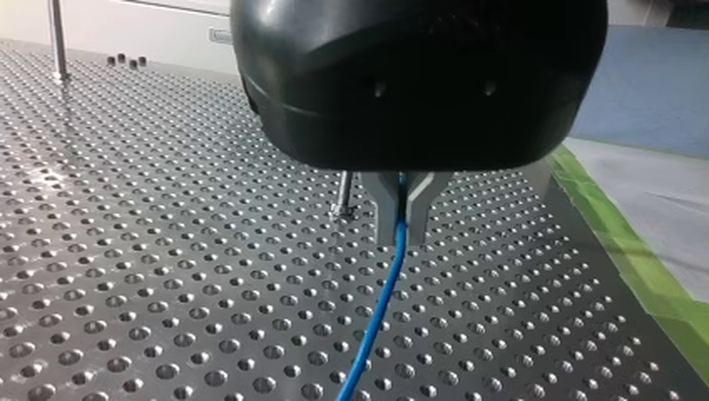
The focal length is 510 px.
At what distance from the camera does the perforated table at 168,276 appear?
Looks like 0.270 m.
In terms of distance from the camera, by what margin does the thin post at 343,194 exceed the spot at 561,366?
by 0.111 m
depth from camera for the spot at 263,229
About 0.331 m.
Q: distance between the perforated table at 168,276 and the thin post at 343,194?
Straight line: 0.139 m.
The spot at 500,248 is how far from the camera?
Depth: 0.358 m.
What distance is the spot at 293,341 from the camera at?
Approximately 0.241 m.
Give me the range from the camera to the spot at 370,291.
Somewhere near 0.288 m.
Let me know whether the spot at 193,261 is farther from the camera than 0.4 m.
no
